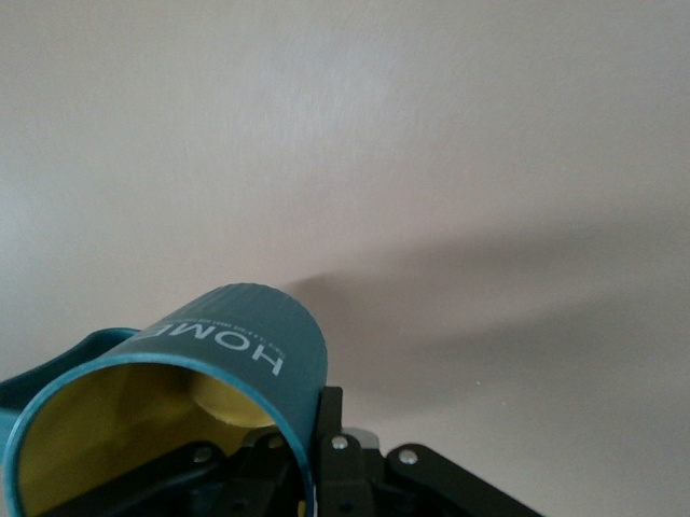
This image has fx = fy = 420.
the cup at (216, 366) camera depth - 108 mm
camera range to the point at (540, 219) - 236 mm
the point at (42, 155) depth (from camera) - 272 mm
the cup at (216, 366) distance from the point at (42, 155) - 254 mm
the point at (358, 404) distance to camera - 277 mm
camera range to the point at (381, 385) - 271 mm
